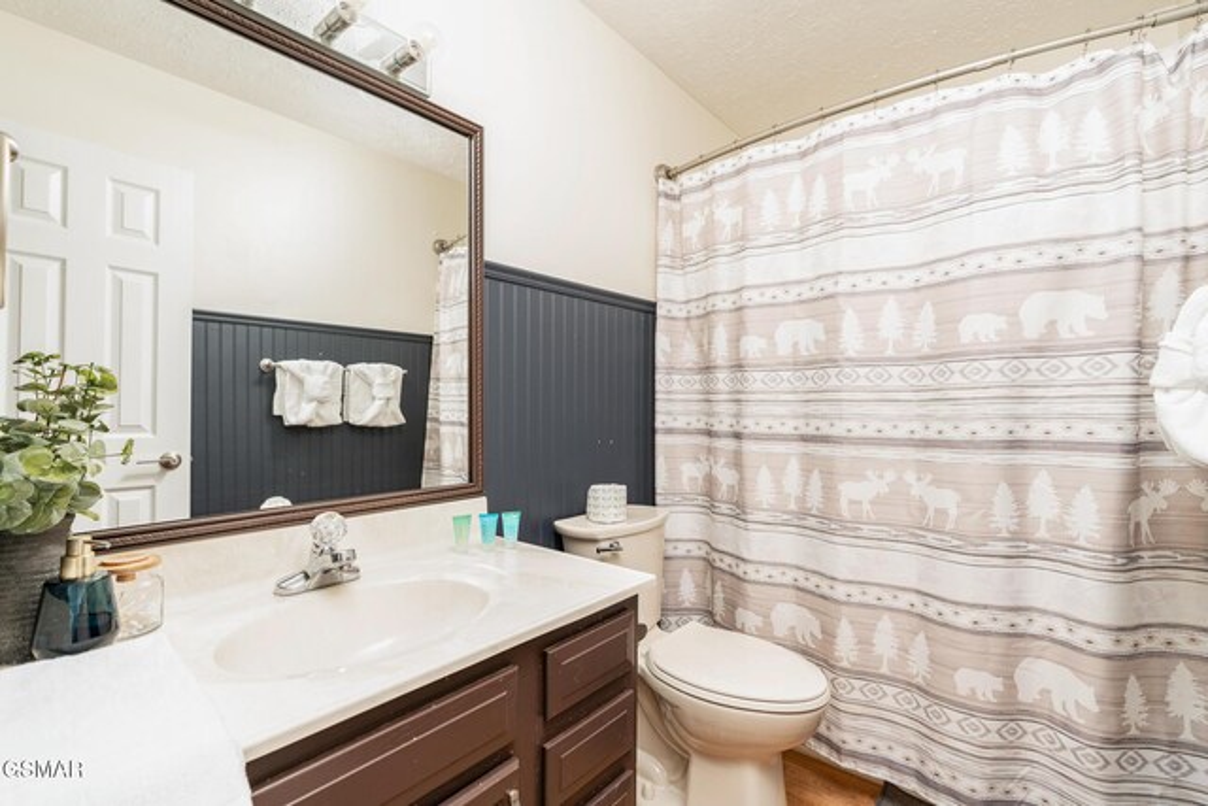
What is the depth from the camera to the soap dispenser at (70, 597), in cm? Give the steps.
Edges: (75, 535), (75, 654)
Real span across the view ≈ 14.7 cm
Apparent span = 654 - 535 = 119 px
Focal length ≈ 540 px
Distance = focal length * real span / apparent span = 540 * 14.7 / 119 = 66.7 cm
